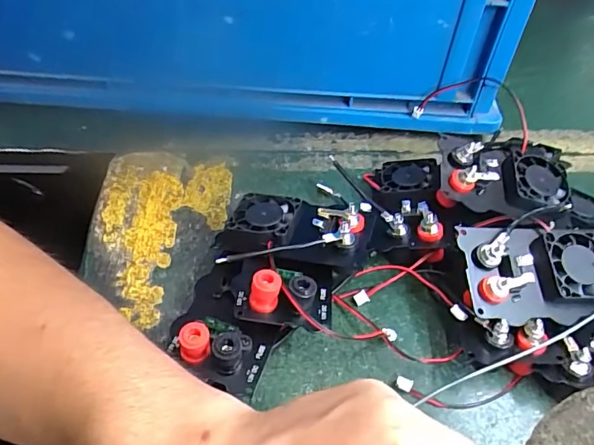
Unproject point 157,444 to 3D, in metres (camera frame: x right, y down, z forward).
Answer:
(-0.051, 0.081, 0.175)

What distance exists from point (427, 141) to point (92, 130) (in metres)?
0.283

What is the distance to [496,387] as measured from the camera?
0.903 feet

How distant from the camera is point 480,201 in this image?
30.8cm

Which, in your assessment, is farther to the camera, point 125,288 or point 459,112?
point 459,112

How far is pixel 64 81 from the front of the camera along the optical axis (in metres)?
0.388

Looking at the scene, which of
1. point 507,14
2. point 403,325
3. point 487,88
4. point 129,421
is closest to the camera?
point 129,421

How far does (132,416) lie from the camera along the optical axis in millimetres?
182

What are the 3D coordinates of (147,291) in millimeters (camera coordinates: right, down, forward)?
(-94, 43, 304)

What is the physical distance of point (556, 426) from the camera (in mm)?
203

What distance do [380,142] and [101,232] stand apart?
23.1 centimetres

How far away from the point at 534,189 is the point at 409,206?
8.0 centimetres

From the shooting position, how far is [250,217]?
0.300 meters

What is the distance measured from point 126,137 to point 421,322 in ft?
0.903

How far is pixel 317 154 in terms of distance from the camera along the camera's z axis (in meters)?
0.390

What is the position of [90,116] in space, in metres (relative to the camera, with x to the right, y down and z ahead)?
(-0.175, -0.090, 0.408)

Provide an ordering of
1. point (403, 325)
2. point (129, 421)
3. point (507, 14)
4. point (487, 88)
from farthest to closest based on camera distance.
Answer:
point (487, 88) > point (507, 14) > point (403, 325) > point (129, 421)

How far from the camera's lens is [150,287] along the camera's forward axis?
30.6 centimetres

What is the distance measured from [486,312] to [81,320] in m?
0.208

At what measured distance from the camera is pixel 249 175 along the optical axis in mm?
376

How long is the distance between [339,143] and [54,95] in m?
0.241

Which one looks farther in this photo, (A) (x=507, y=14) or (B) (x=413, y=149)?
(B) (x=413, y=149)

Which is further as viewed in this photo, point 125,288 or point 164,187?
point 164,187
